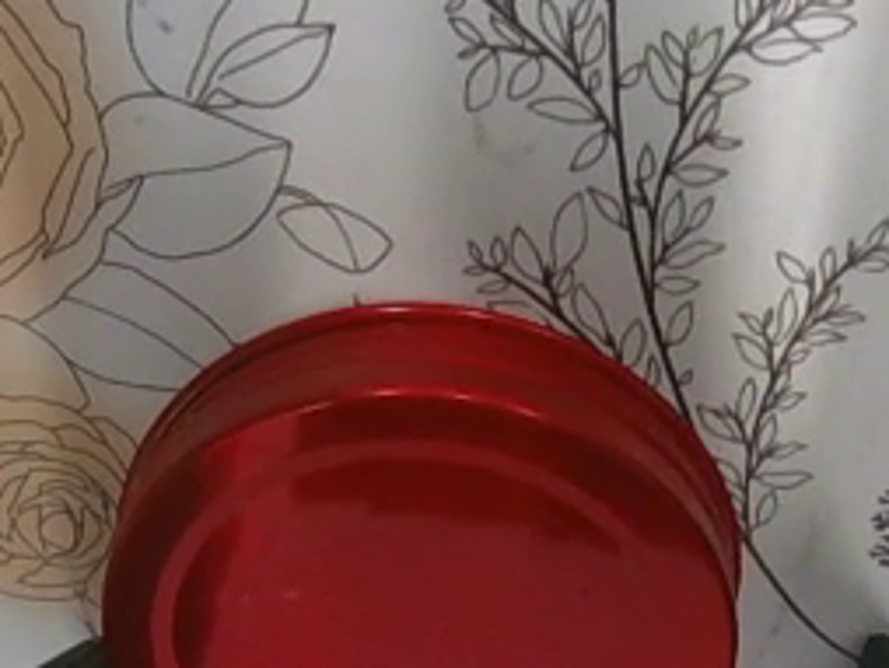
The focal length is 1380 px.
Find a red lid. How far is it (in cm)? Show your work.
Position in the image: (425, 557)
Opposite edges: (106, 584), (736, 584)
Size in the image = 736 - 106 = 630 px
Real size ~ 5.9 cm
Distance = focal length * real size / size in the image = 1380 * 5.9 / 630 = 12.9 cm
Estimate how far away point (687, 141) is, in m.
0.118
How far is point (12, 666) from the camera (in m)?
0.154
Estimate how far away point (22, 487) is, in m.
0.140
